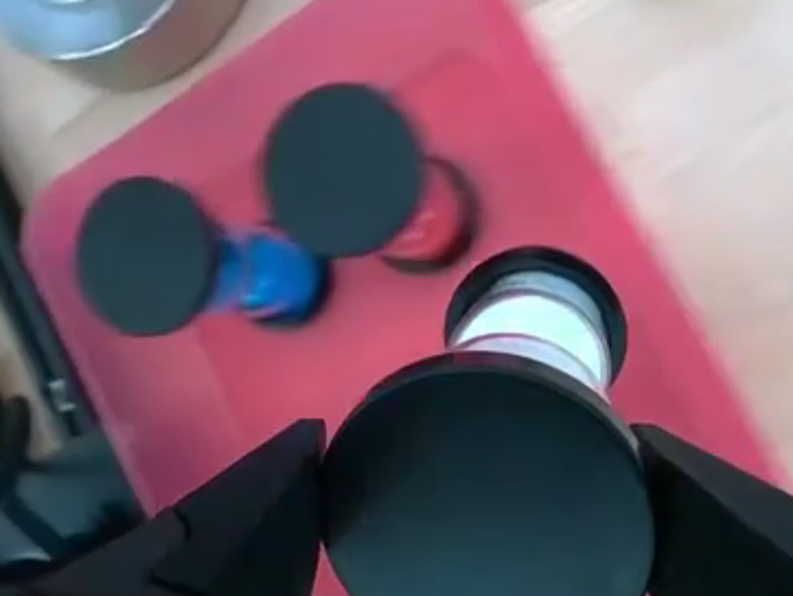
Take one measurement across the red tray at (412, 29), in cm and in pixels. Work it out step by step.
Physical size ≈ 18.5 cm
Opposite edges: (127, 472), (617, 190)
Apparent size = √((617 − 127)² + (472 − 190)²) = 565 px
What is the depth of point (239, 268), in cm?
22.0
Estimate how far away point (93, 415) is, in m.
0.30
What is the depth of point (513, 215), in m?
0.28
